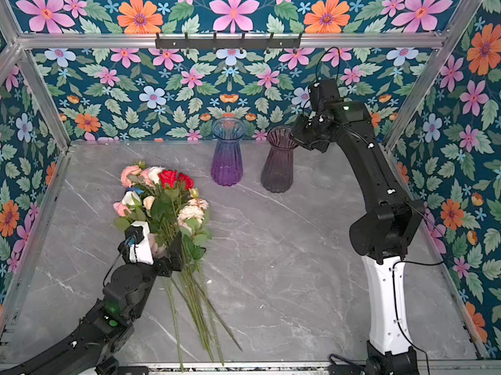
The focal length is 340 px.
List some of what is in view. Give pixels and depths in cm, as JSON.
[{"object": "purple blue glass vase", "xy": [226, 152], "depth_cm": 97.0}, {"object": "artificial flower bunch", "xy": [165, 203], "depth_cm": 96.7}]
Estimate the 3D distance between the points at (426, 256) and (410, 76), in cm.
54.1
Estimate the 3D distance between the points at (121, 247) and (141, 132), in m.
0.562
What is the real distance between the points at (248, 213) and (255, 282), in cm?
21.5
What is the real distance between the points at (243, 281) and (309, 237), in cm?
23.9
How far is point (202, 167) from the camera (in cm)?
115.1
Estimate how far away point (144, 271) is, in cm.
70.9
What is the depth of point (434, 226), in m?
1.030
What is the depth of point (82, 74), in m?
1.039
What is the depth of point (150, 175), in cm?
99.8
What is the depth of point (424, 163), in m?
1.079
